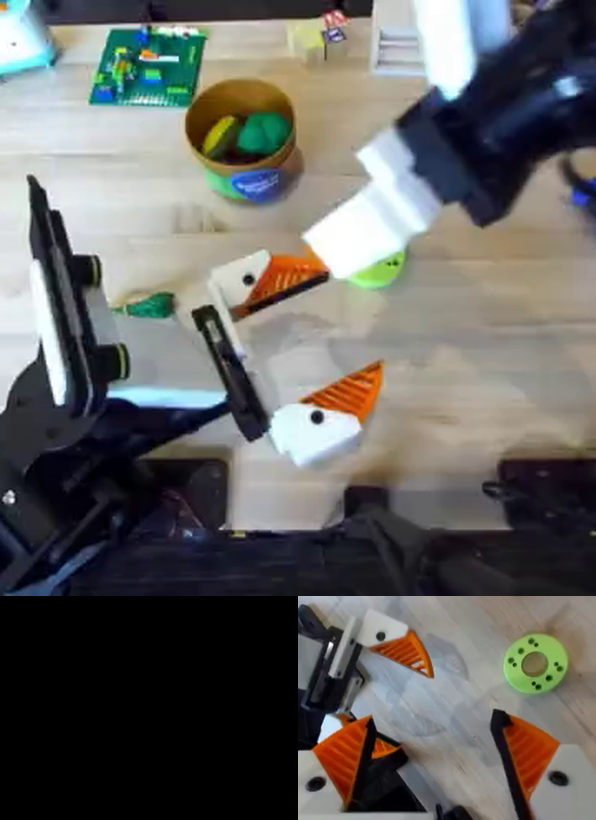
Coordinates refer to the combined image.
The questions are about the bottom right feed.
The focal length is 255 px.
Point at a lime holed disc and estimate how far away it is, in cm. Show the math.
Position in the image: (535, 663)
Opposite edges: (535, 635), (535, 693)
Size in the image = 693 - 635 = 58 px
True size ≈ 8.5 cm
Distance from the camera = focal length · true size / size in the image = 255 · 8.5 / 58 = 37.4 cm
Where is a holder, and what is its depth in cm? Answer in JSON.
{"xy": [520, 675], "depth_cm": 38.6}
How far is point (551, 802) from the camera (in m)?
0.092
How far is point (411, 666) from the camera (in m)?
0.291
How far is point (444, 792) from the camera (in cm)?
47.0
